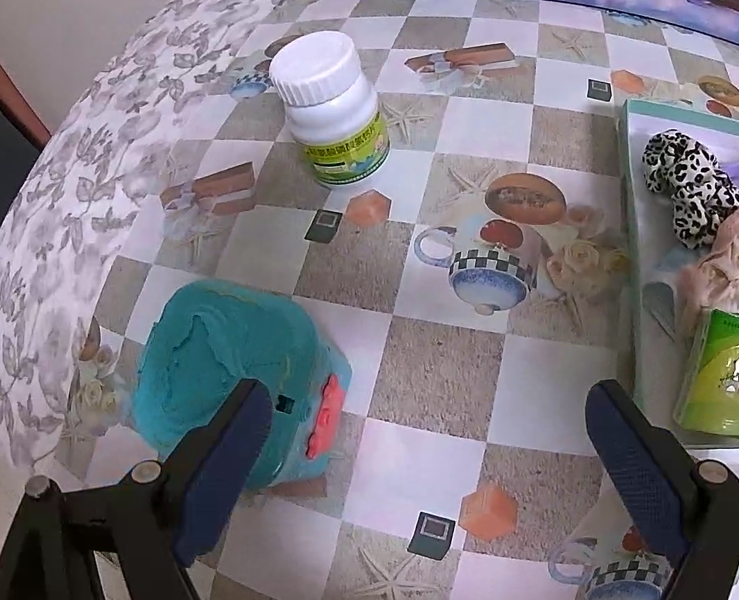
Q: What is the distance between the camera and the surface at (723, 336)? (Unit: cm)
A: roughly 15.7 centimeters
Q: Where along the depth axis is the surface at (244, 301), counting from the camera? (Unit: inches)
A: roughly 6.9 inches
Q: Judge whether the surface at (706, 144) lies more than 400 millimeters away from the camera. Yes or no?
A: no
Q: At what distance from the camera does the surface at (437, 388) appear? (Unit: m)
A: roughly 0.228 meters
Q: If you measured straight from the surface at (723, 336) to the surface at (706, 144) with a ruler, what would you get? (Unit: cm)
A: roughly 17.9 centimeters
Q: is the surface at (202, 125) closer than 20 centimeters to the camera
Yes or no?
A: no
